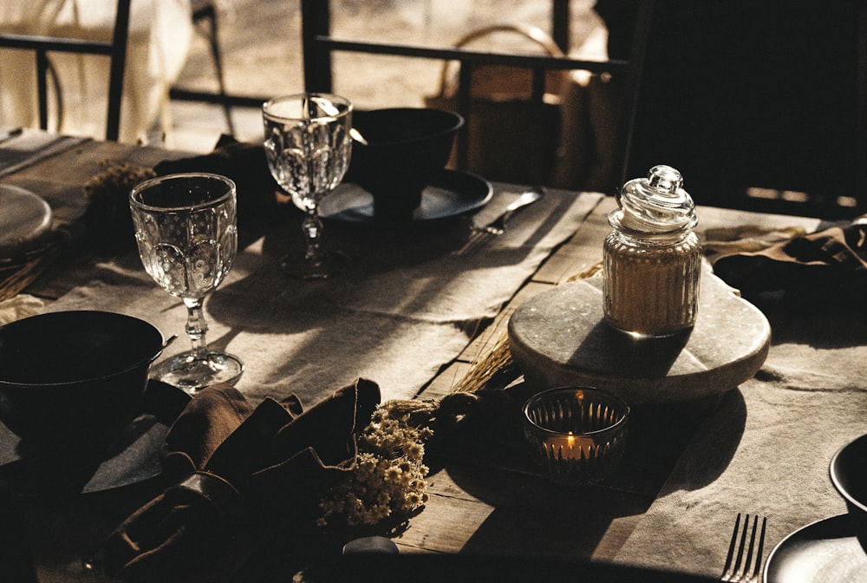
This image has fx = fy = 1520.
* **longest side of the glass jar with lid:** 130 mm.
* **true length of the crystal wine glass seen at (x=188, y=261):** 173 mm.
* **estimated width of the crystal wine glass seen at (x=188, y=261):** 72 mm.
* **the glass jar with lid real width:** 74 mm.
